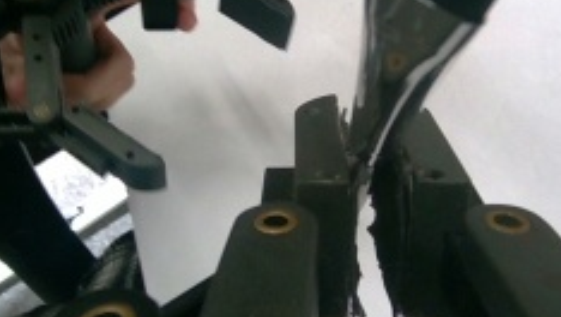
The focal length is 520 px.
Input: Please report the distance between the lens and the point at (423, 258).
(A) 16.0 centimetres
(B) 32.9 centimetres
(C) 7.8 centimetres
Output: (C) 7.8 centimetres
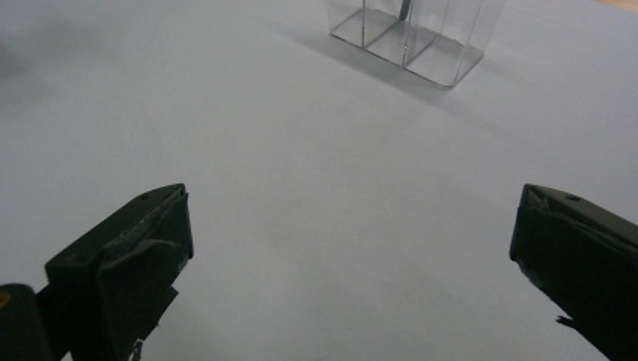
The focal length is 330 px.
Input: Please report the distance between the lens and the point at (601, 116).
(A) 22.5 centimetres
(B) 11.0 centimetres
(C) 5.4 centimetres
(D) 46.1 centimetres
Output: (A) 22.5 centimetres
